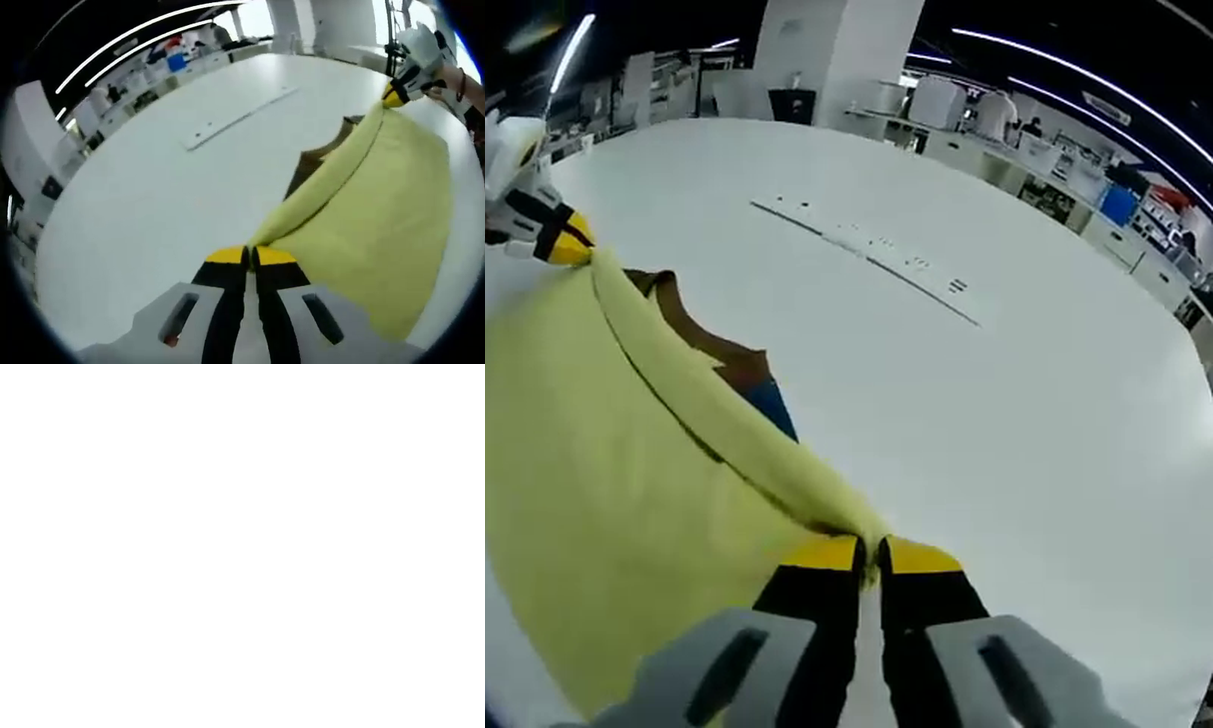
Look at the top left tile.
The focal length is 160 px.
Prompt: I'm trying to figure out if the thin pale strip @ column 235, row 117 or the point at column 257, row 141 is closer to the camera. Which? Answer in a sentence.
Response: For the thin pale strip @ column 235, row 117 versus the point at column 257, row 141, closer to the camera is the point at column 257, row 141.

Prompt: Depth to the white table @ column 151, row 206, please. Answer in a sentence.
Response: From the lens, the white table @ column 151, row 206 is about 197 mm away.

Prompt: What's the distance between the thin pale strip @ column 235, row 117 and the brown template @ column 315, row 161? Answer in a sentence.
Response: The brown template @ column 315, row 161 lies at a distance from the thin pale strip @ column 235, row 117 of about 177 mm.

Prompt: The yellow garment @ column 378, row 220 and the brown template @ column 315, row 161: which one is nearer to the camera? Answer in a sentence.
Response: Checking the yellow garment @ column 378, row 220 against the brown template @ column 315, row 161, the one with less depth is the yellow garment.

Prompt: What is the direct line distance between the point at column 312, row 88 and the point at column 239, row 207? Answer in a sentence.
Response: Taking depth into account, the point at column 312, row 88 and the point at column 239, row 207 are 325 mm apart.

Prompt: What is the distance between the white table @ column 151, row 206 and the yellow garment @ column 378, row 220, measured point to point? Answer in a sentence.
Response: The yellow garment @ column 378, row 220 lies at a distance from the white table @ column 151, row 206 of about 271 mm.

Prompt: What's the z-distance of the point at column 262, row 82 from the camera? Answer in a sentence.
Response: The point at column 262, row 82 is at a depth of 399 mm.

